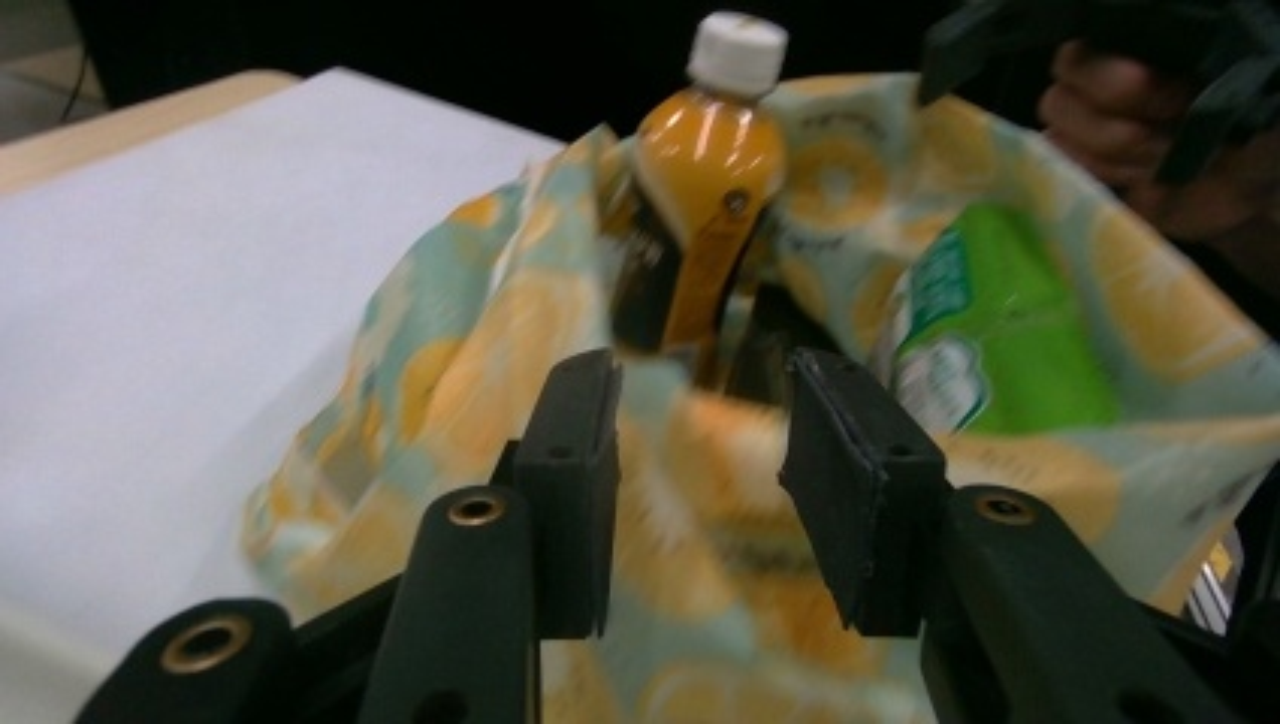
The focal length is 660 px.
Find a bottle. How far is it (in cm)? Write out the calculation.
Location: (707, 152)
Edge pixels: (631, 166), (759, 211)
Size in the image = √((759 - 631)² + (211 - 166)²) = 136 px
Actual size ≈ 5.1 cm
Depth = focal length × actual size / size in the image = 660 × 5.1 / 136 = 24.7 cm
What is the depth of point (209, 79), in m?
1.249
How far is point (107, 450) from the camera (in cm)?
24.2
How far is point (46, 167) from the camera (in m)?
0.383
